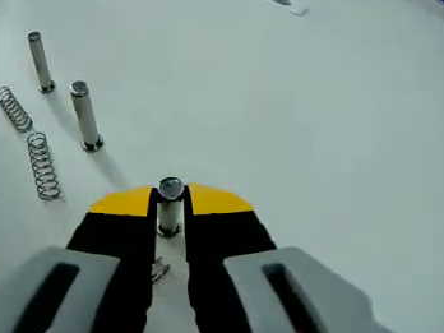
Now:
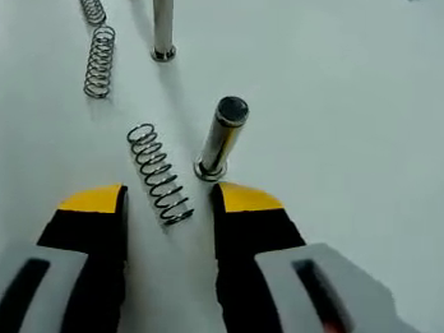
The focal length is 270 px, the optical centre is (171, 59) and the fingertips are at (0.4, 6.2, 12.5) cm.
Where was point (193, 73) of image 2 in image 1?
[123, 155]
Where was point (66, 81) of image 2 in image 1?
[14, 188]
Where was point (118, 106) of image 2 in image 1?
[69, 202]
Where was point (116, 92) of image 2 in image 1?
[64, 189]
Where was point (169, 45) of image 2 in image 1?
[95, 135]
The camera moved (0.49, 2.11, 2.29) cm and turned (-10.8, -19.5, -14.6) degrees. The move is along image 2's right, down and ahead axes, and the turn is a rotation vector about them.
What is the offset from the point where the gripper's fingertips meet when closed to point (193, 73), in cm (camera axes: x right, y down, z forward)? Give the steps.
In image 1: (123, 155)
Lens distortion: too large to triangulate
Depth by eye ≈ 17.3 cm
Right of the camera = (x - centre x) * depth / focal length = (193 - 171) * 17.3 / 270 = 1.4 cm
Down from the camera = (y - centre y) * depth / focal length = (73 - 59) * 17.3 / 270 = 0.9 cm
From the fingertips = (right, down, depth) - fingertips = (1.4, 0.9, 17.3) - (0.4, 6.2, 12.5) = (1.0, -5.3, 4.8) cm
Would closing now pinch that exact spot? no
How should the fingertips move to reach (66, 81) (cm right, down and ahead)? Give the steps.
In image 1: (14, 188)
Lens distortion: too large to triangulate
Depth by eye ≈ 16.6 cm
Right of the camera ≈ -6.8 cm
Down from the camera ≈ 1.4 cm
From the fingertips = (right, down, depth) - fingertips = (-6.8, 1.4, 16.6) - (0.4, 6.2, 12.5) = (-7.2, -4.8, 4.1) cm
Would closing now pinch that exact spot? no
